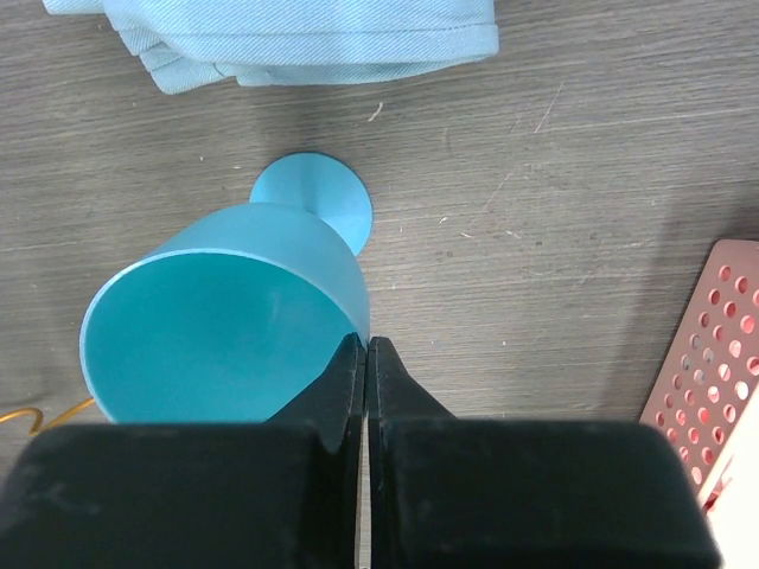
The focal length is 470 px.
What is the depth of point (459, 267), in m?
0.29
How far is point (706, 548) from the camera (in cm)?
2.9
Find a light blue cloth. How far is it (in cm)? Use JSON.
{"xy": [193, 44], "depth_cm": 20.6}
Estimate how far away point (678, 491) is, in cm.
3.1
